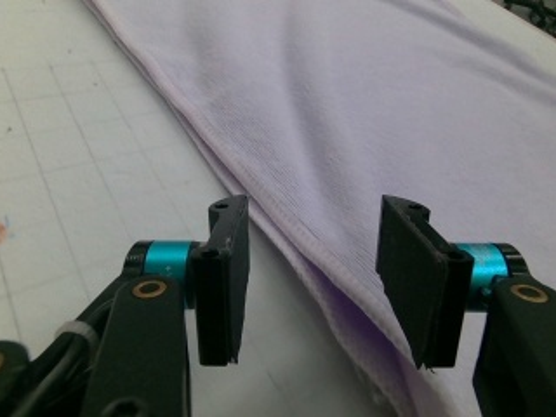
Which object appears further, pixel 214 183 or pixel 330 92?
pixel 330 92

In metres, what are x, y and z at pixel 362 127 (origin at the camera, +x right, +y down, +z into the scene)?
(0.049, -0.047, 0.221)

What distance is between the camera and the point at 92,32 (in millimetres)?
217

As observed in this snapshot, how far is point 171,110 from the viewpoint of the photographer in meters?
0.189

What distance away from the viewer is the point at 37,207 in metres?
0.135

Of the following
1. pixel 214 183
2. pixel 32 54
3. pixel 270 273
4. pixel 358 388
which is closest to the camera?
pixel 358 388

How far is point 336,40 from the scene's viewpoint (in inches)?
11.31

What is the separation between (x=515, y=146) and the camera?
25.4 cm

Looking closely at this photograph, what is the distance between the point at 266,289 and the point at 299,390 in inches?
1.40

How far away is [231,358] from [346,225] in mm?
103

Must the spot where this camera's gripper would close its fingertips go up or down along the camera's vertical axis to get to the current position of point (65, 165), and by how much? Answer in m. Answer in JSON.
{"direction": "up", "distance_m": 0.024}

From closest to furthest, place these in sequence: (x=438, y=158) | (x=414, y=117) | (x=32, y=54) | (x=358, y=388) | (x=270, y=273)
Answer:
(x=358, y=388) → (x=270, y=273) → (x=32, y=54) → (x=438, y=158) → (x=414, y=117)

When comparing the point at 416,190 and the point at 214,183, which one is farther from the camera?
the point at 416,190

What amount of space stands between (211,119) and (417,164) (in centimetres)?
11.6

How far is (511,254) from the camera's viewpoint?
7.9cm

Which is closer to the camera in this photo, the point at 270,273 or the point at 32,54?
the point at 270,273

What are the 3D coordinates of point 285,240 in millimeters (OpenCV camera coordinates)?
(3, 13, 151)

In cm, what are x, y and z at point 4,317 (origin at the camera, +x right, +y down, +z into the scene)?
(-8.0, 3.2, 11.0)

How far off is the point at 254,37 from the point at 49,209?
0.606ft

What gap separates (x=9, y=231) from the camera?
0.416ft

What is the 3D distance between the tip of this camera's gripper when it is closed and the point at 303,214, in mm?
51

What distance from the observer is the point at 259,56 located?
0.246 metres

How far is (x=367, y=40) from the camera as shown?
30.2 centimetres

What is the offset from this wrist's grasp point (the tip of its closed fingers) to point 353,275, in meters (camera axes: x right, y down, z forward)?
(0.017, 0.017, 0.022)

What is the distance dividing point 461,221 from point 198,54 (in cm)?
17.7

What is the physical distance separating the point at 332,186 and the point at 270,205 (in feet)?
0.120

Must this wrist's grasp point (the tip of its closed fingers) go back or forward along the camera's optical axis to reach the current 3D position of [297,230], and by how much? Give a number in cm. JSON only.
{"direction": "forward", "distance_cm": 4.1}
